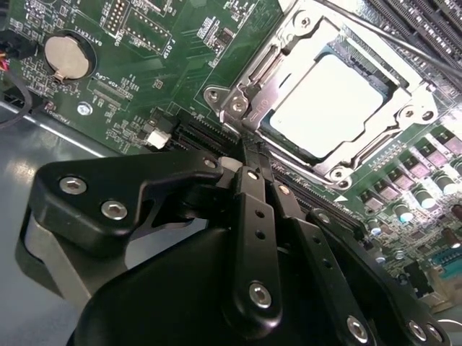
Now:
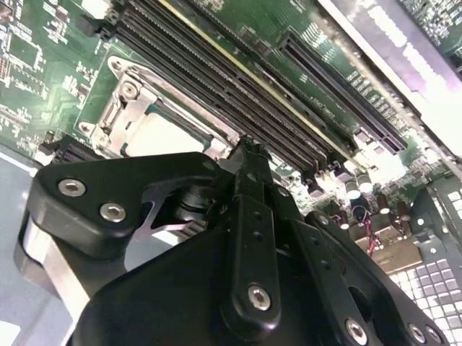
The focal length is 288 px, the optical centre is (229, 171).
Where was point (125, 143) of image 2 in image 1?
[272, 110]
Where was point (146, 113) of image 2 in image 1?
[316, 59]
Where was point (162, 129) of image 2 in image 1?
[333, 80]
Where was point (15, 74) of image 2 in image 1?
[134, 23]
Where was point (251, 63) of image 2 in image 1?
out of view
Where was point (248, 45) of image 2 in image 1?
out of view
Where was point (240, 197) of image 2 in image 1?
on the gripper
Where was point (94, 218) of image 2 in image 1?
on the gripper
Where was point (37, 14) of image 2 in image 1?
out of view
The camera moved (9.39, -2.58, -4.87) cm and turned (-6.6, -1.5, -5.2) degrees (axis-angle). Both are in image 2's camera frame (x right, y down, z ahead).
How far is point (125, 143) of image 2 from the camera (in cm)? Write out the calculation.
In image 1: (272, 110)
Lens distortion: small
Corrected for the turn = (272, 110) rotated by (6.6, 1.5, 5.2) degrees = (288, 79)
Parallax in x = 288 - 125 = 163 px
Pixels from centre = 288 - 229 = 59 px
Depth = (focal length · move right - pixels from centre · move ahead) / parallax = (288 · 9.39 - 59 · (-4.87)) / 163 = (2704.32 - (-287.33)) / 163 = 2991.65 / 163 = 18.4 cm
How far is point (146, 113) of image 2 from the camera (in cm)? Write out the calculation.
In image 1: (316, 59)
Lens distortion: small
Corrected for the turn = (316, 59) rotated by (6.6, 1.5, 5.2) degrees = (341, 27)
Parallax in x = 341 - 146 = 195 px
Pixels from centre = 341 - 229 = 112 px
Depth = (focal length · move right - pixels from centre · move ahead) / parallax = (288 · 9.39 - 112 · (-4.87)) / 195 = (2704.32 - (-545.44)) / 195 = 3249.76 / 195 = 16.7 cm
